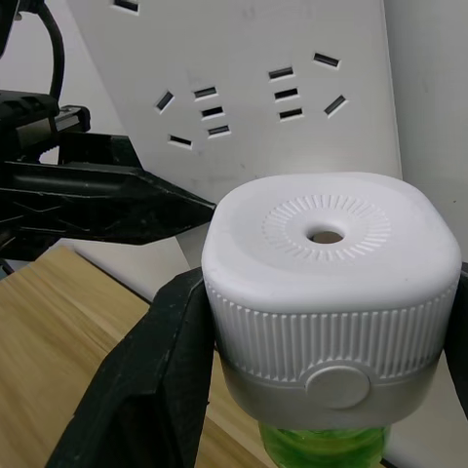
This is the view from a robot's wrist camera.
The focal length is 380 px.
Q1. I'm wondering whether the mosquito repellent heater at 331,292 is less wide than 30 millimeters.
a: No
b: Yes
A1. a

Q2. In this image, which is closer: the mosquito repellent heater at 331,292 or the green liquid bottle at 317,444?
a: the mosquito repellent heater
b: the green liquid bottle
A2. a

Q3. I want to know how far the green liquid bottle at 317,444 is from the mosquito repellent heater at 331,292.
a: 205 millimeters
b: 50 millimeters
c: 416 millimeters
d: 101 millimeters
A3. b

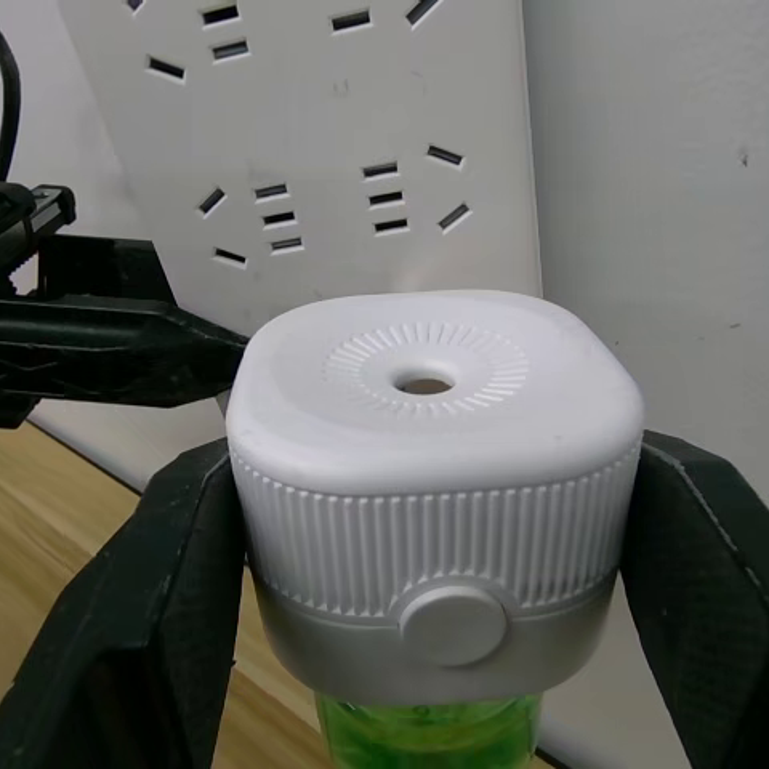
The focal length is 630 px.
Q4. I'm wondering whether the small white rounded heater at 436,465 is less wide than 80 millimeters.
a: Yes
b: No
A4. a

